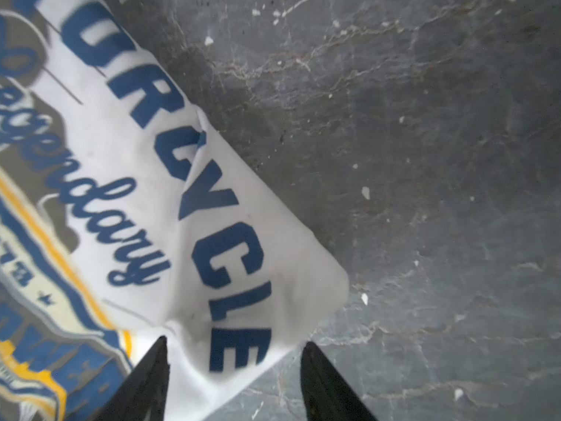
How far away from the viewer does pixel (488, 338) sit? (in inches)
The depth of pixel (488, 338) is 6.4 inches.
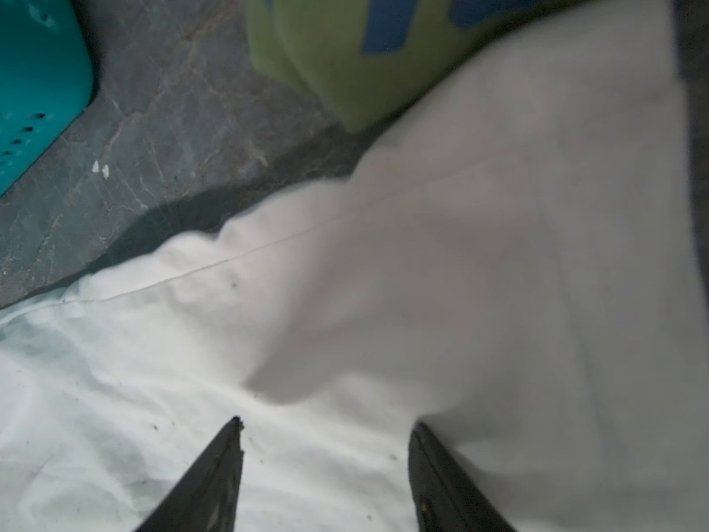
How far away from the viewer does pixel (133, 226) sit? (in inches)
The depth of pixel (133, 226) is 4.9 inches.
